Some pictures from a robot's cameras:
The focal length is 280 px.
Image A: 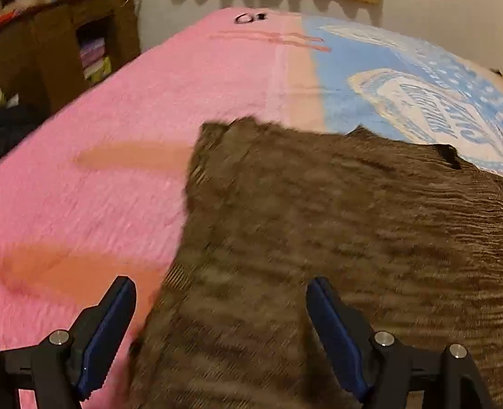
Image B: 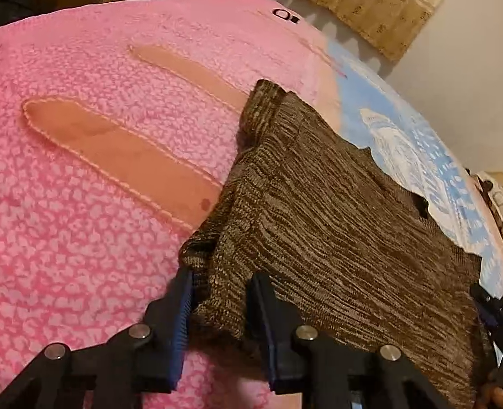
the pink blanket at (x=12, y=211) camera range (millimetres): 83
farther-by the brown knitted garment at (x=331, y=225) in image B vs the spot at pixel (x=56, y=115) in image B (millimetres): 62
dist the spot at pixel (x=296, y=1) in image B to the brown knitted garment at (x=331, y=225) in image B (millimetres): 2133
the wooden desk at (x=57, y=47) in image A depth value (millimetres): 1046
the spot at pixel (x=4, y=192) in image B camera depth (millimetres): 83
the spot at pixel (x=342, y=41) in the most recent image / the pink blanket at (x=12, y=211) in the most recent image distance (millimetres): 2261
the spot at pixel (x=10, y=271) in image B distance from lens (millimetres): 72
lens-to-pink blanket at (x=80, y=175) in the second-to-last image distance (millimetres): 201
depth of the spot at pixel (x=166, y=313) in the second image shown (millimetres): 83
